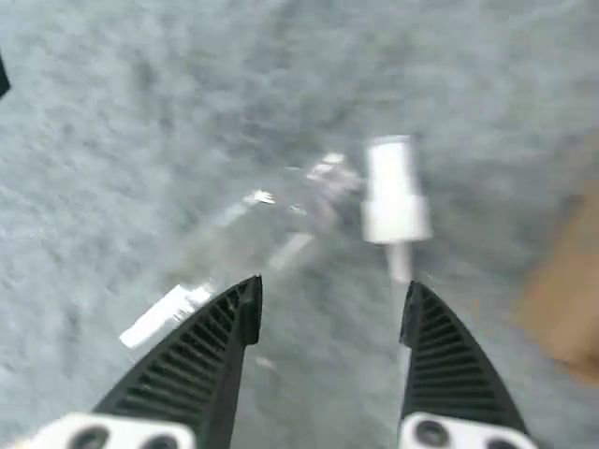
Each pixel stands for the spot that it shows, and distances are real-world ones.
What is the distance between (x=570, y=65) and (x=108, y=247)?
0.713ft

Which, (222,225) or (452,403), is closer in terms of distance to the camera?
(452,403)

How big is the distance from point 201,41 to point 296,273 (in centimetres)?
11.5

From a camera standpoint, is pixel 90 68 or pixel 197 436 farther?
pixel 90 68

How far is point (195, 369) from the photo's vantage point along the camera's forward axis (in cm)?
9.2

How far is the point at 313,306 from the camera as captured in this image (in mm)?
188

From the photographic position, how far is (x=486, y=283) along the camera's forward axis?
176mm

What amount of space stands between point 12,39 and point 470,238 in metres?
0.243

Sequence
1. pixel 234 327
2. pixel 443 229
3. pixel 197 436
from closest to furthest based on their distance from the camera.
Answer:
pixel 197 436, pixel 234 327, pixel 443 229

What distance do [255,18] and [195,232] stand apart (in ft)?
0.331

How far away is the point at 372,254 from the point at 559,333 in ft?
0.261

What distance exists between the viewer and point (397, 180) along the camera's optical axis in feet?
0.572

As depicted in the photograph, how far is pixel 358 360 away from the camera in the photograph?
0.610ft

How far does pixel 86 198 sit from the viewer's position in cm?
20.7

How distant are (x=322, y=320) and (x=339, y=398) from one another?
0.035 meters

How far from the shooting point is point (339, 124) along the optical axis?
0.184 metres

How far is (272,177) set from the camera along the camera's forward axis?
19.0cm

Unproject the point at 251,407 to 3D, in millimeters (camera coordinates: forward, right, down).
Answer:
(194, -26, 84)

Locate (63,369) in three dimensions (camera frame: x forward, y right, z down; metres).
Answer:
(0.213, -0.123, 0.073)

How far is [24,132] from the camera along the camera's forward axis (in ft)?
0.699

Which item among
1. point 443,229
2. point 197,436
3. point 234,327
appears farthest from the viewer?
point 443,229

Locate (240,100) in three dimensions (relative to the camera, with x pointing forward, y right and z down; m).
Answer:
(0.192, -0.031, -0.057)

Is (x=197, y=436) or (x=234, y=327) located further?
(x=234, y=327)
